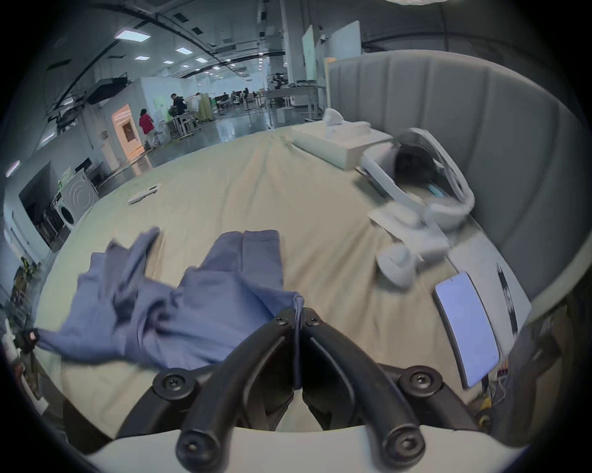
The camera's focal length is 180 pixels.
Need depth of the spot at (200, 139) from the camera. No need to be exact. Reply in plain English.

It's 131 inches away.

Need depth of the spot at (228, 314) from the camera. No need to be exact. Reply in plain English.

It's 7 inches away.

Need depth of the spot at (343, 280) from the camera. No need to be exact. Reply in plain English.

It's 9 inches away.

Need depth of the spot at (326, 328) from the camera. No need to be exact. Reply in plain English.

It's 3 inches away.

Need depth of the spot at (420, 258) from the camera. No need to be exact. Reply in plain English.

It's 9 inches away.

